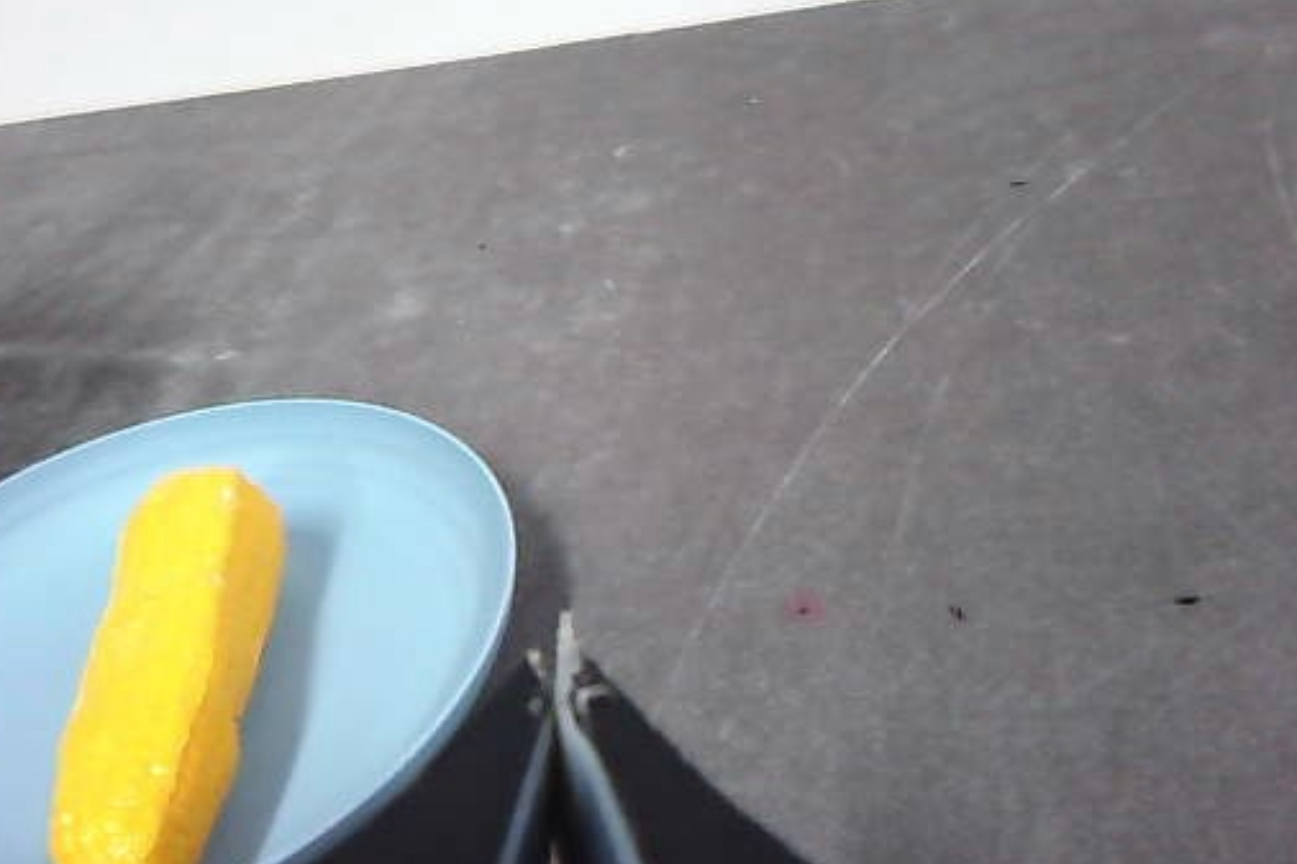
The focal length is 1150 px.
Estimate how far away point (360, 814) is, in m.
0.24
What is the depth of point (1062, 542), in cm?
29.4
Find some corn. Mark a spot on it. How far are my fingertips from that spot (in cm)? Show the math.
Where the fingertips would meet: pixel (557, 683), depth ≈ 13.4 cm
Corn: pixel (155, 731), depth ≈ 25.0 cm
Ahead = object depth - fingertip depth = 25.0 - 13.4 = 11.6 cm
Right of the fingertips ≈ -8.7 cm
Down from the fingertips ≈ 3.3 cm
Total distance = sqrt(ahead^2 + right^2 + down^2) = sqrt(11.6^2 + (-8.7)^2 + 3.3^2) = 14.9 cm
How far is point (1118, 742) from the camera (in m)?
0.24
